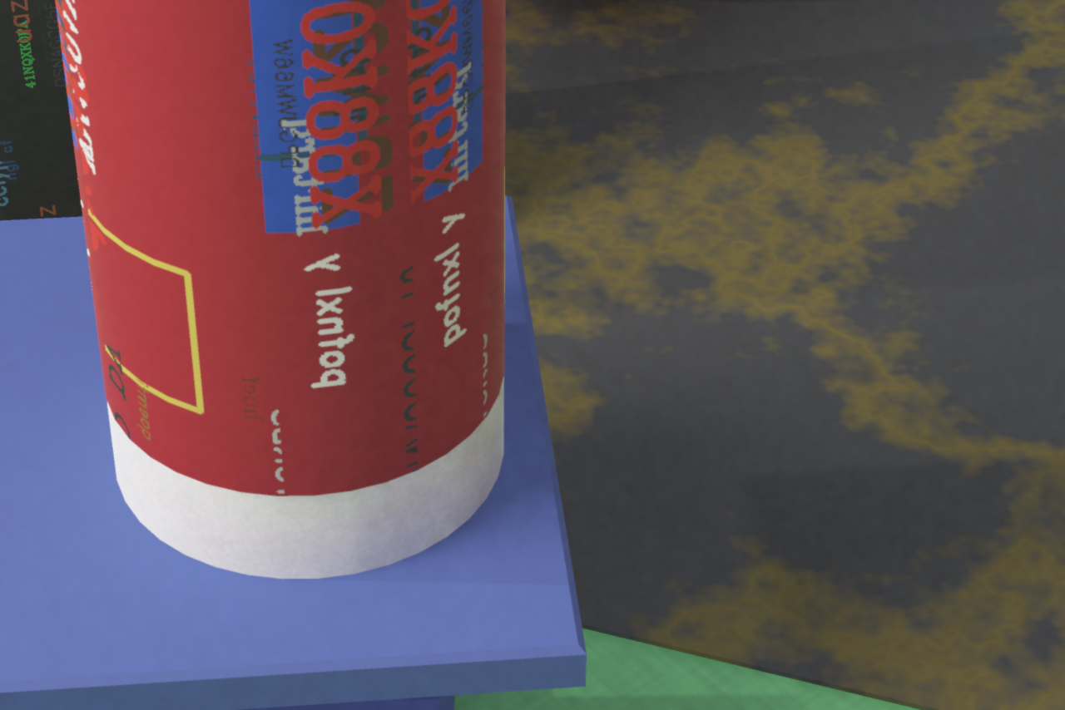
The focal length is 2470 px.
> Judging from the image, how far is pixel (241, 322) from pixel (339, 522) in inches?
1.4 inches
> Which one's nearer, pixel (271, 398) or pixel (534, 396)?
pixel (271, 398)
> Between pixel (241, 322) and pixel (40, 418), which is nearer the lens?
pixel (241, 322)
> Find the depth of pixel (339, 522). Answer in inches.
12.9 inches
